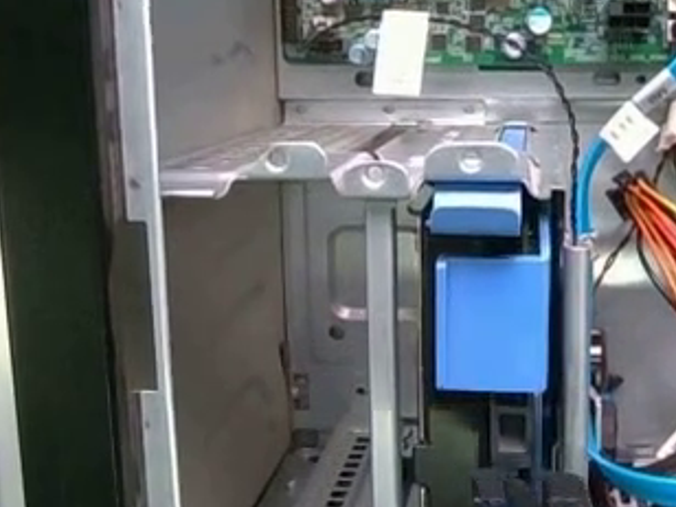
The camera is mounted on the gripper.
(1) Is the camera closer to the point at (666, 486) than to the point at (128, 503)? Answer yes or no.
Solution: no
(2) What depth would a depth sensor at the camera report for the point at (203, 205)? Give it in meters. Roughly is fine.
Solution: The camera is 0.25m from the point at (203, 205).
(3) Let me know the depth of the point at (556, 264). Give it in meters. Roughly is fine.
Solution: 0.17m.
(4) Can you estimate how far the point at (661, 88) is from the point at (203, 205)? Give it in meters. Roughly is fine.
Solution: I get 0.13m.
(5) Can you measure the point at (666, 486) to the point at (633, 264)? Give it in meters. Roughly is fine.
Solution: Estimated: 0.12m.
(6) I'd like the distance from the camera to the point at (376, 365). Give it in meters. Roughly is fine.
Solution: Around 0.17m.
